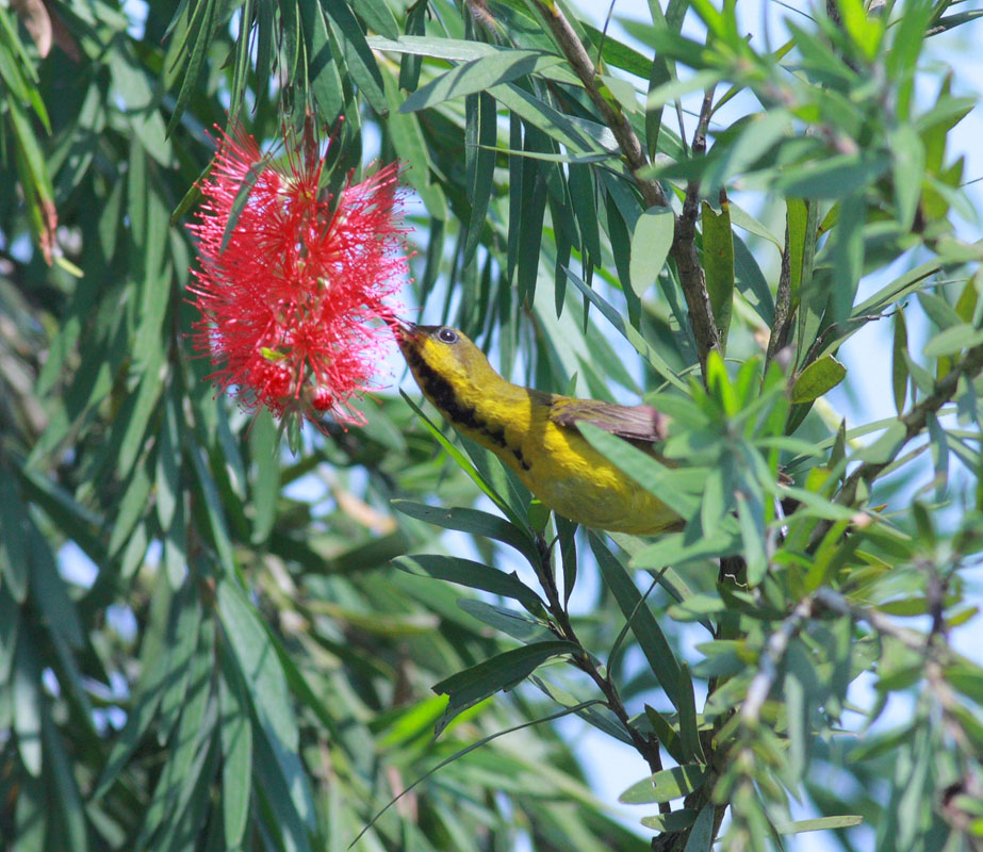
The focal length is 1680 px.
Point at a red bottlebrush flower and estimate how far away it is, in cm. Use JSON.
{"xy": [294, 280], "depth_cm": 40.1}
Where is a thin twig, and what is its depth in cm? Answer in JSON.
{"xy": [591, 668], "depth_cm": 38.3}
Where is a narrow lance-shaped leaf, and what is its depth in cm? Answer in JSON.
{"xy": [639, 620], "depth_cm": 39.7}
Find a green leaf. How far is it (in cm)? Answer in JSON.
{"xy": [266, 692], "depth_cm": 47.6}
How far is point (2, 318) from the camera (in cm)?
60.1
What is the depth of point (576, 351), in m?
0.516
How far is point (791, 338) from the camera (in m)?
0.378
